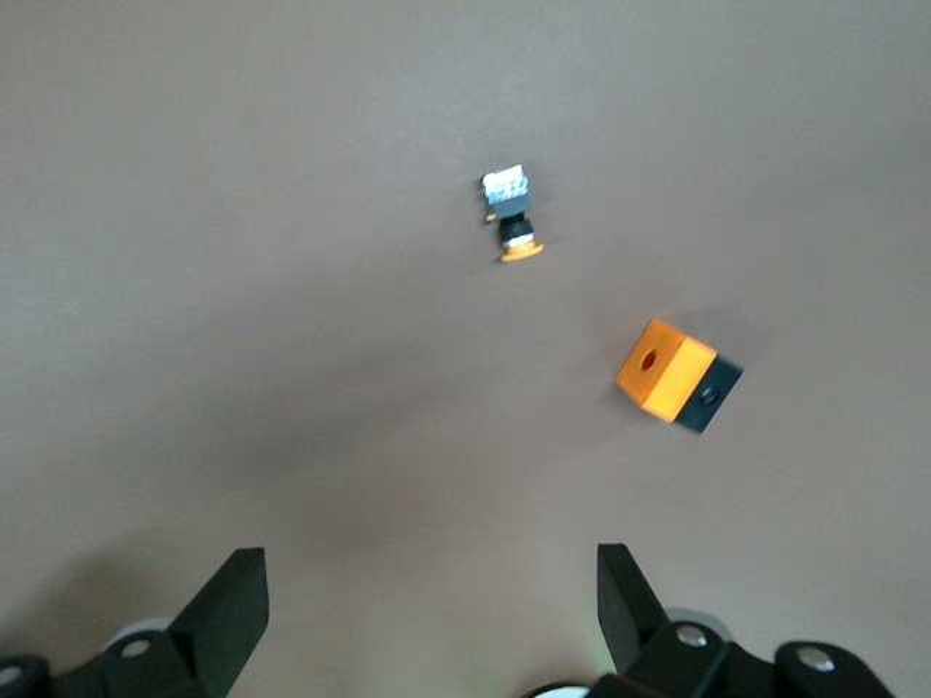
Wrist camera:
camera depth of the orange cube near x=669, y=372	0.49 m
